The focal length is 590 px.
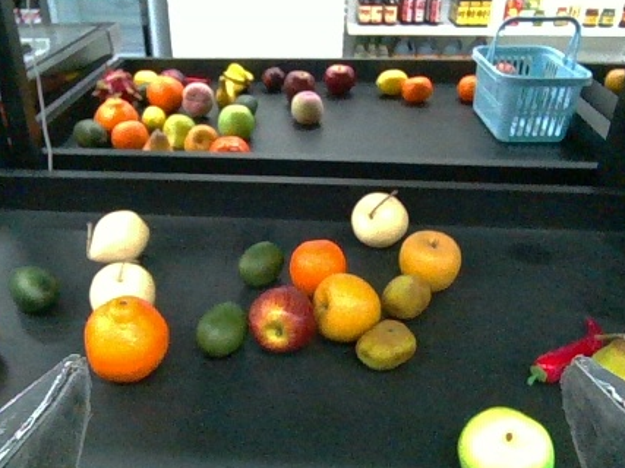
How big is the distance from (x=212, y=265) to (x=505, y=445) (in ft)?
1.625

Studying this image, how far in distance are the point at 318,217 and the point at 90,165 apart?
45.6 cm

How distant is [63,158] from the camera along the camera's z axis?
1.087 meters

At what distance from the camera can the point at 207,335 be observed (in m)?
0.688

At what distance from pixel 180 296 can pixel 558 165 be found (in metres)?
0.733

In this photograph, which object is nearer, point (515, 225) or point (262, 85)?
point (515, 225)

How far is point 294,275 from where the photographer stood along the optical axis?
809 millimetres

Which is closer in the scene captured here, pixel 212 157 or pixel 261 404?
pixel 261 404

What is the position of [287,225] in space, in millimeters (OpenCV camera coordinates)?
(-43, -13, 992)

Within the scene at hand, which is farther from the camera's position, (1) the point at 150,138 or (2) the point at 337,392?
(1) the point at 150,138

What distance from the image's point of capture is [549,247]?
3.161ft

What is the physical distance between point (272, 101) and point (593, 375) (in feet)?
5.193

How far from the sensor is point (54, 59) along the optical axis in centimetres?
145.5

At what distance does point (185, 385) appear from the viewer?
2.178ft

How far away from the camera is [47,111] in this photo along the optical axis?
128.9 centimetres

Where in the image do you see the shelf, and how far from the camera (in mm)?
[289, 446], 595 mm

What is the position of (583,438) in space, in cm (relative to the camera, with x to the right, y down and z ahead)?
(4.5, 3.4, 9.8)

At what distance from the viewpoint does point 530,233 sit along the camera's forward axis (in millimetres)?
1000
